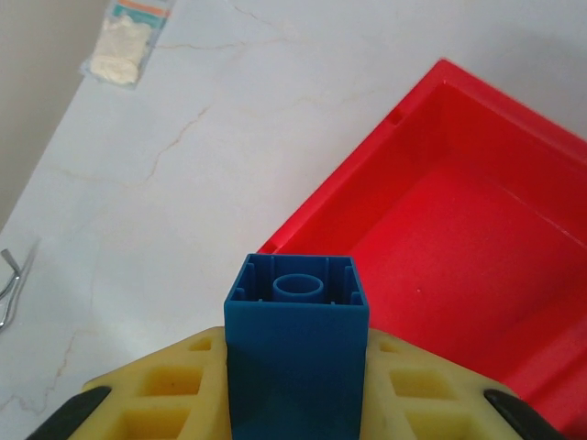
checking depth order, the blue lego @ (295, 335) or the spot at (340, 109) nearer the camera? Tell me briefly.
The blue lego @ (295, 335).
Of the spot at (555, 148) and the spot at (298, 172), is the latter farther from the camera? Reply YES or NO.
YES
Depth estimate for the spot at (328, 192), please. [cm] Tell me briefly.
It's 17.6 cm away.
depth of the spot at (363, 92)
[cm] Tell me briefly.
27.0 cm or so.
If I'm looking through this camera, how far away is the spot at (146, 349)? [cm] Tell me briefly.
Estimated at 30.1 cm.
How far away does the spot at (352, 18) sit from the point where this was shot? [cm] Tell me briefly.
Close to 28.8 cm.
